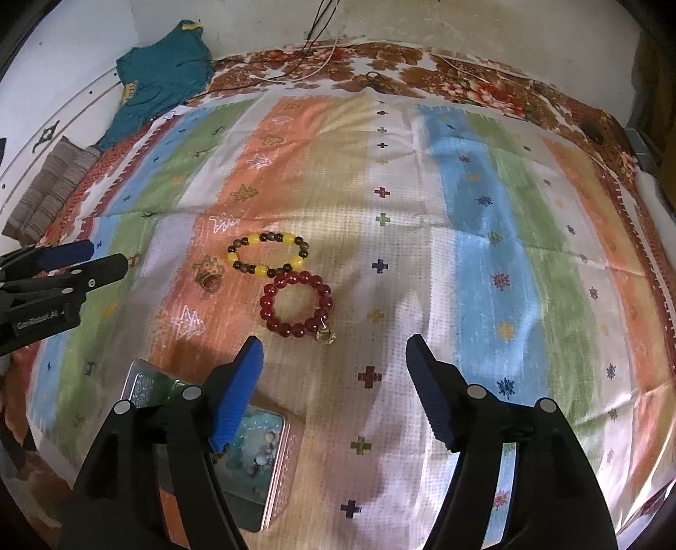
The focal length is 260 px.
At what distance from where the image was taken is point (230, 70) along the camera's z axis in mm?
621

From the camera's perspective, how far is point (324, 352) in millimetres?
227

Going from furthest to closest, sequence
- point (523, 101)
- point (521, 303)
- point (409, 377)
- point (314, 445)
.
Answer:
point (523, 101) → point (521, 303) → point (409, 377) → point (314, 445)

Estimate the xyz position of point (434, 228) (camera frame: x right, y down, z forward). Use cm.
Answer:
(10.6, -5.2, 27.4)

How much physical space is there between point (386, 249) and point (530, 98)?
2.508ft

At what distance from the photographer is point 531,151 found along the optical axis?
0.400 meters

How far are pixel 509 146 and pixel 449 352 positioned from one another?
44.5 centimetres

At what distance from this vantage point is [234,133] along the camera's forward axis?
420 mm

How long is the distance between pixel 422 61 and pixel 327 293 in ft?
2.535

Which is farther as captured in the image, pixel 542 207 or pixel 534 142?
pixel 534 142

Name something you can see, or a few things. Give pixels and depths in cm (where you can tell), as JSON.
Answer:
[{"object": "open metal tin", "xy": [250, 450], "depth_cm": 17.3}, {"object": "teal garment", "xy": [165, 75]}, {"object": "folded striped cloth", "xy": [54, 186]}, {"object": "small charm", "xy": [297, 310], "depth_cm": 25.0}, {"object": "ring", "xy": [209, 280]}]

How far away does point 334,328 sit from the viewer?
0.780ft

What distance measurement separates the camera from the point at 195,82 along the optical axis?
1.912 ft

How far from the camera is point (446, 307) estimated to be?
0.241 m

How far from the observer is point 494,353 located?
21.5 centimetres

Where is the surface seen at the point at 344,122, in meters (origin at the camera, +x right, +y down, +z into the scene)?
(0.012, -0.277, 0.419)

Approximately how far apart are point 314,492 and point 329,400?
8.4cm
